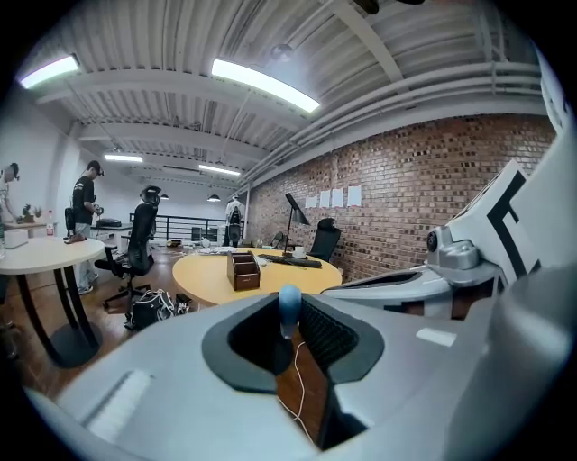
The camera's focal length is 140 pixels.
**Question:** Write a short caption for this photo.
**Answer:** A robot gripper's view of a workshop office

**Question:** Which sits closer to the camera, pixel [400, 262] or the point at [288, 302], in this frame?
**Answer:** point at [288, 302]

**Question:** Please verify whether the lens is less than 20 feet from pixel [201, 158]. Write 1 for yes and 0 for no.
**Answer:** 1

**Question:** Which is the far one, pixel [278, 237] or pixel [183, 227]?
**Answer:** pixel [183, 227]

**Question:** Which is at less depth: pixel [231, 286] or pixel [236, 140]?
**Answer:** pixel [231, 286]

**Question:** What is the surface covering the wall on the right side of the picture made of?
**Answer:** Brick

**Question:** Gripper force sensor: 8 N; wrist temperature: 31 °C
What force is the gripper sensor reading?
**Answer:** The gripper force sensor reads 8 N.

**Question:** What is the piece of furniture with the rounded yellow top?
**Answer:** A table

